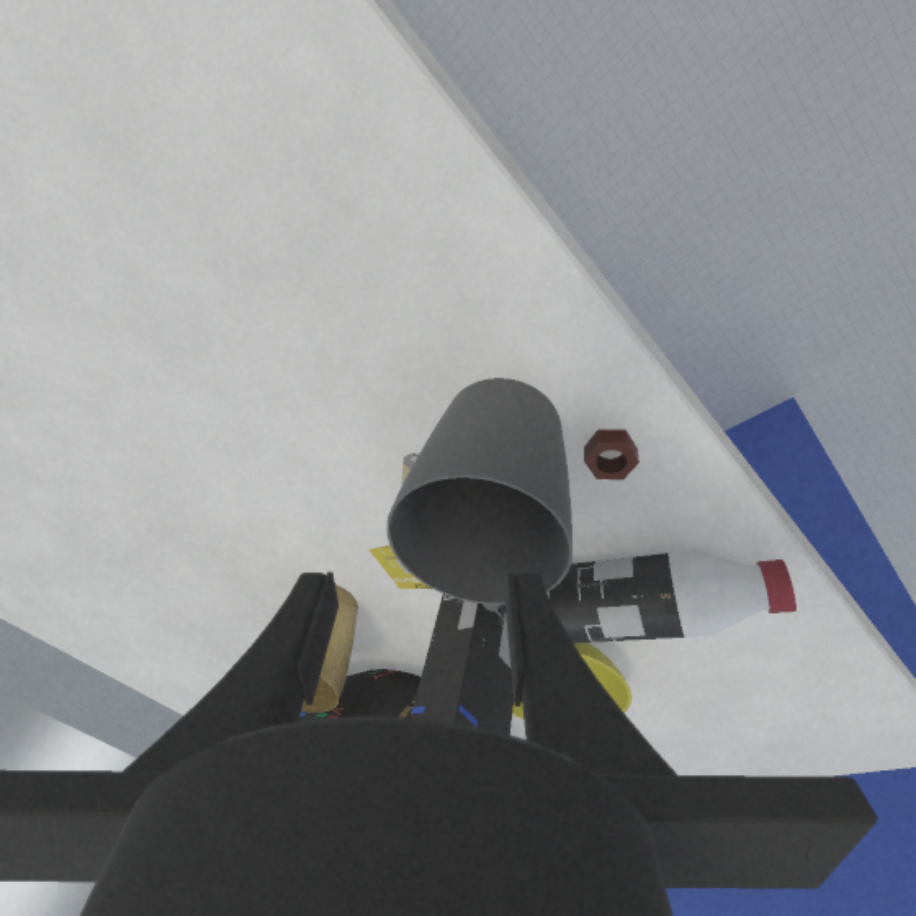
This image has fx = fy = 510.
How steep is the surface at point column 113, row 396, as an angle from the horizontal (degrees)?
0°

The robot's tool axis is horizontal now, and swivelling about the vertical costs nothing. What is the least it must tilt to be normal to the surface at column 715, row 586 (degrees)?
28°

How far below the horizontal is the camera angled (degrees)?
50°

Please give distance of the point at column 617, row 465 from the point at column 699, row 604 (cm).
9 cm

